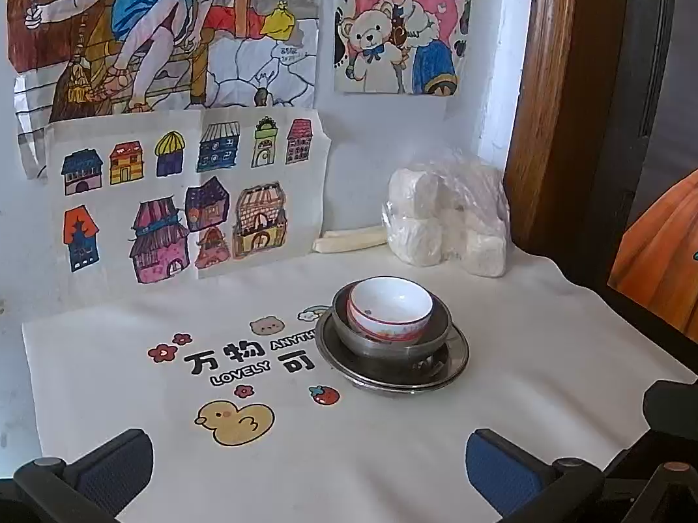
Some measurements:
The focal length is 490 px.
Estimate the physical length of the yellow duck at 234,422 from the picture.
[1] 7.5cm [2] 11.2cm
1
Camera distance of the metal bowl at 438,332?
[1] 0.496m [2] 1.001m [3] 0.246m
1
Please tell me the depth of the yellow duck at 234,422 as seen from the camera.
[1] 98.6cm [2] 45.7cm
2
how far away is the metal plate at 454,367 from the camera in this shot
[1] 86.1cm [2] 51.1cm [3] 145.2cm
2
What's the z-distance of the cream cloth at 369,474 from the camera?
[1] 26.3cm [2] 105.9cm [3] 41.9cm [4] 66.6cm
3
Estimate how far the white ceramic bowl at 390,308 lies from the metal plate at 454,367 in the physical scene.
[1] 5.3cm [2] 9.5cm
2
